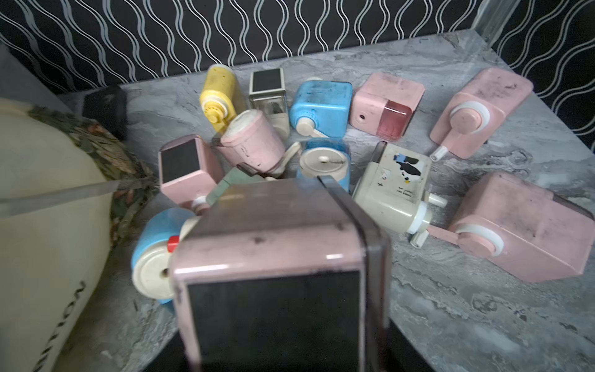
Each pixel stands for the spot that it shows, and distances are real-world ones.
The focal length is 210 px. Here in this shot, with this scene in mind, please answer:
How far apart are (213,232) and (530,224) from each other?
0.26 metres

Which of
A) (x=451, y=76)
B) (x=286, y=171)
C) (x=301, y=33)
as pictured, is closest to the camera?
(x=286, y=171)

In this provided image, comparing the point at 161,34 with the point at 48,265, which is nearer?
the point at 48,265

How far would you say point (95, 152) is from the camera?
0.792 feet

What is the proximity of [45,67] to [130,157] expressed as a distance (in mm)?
463

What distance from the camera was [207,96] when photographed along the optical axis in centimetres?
28.5

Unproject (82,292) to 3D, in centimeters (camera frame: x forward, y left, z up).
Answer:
(18.8, 18.9, -9.2)

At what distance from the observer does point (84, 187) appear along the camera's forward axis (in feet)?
0.66

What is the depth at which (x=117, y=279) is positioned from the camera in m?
0.26

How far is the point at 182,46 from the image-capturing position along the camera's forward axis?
0.47 meters

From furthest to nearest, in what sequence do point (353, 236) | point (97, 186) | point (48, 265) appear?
point (97, 186), point (48, 265), point (353, 236)

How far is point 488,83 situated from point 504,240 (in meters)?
0.16

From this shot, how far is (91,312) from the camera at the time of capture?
0.791 ft

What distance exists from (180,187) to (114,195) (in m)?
0.08

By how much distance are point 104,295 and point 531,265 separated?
44.6 cm

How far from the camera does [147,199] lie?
0.30 meters

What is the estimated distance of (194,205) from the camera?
9.84 inches

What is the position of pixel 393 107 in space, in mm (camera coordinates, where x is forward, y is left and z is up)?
(271, -134, 92)

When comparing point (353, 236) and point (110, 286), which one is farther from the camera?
point (110, 286)

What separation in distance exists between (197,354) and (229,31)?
53.0cm

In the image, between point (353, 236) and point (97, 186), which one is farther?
point (97, 186)

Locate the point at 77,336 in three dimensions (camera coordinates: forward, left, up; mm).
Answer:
(230, 236, -158)

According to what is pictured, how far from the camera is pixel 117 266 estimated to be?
265 mm
